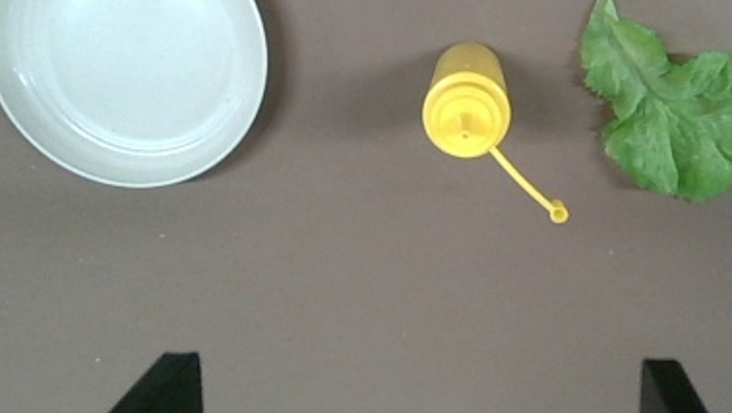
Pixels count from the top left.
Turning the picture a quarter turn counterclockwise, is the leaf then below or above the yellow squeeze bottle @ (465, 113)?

above

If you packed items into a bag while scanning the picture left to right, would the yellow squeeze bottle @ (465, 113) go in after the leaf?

no

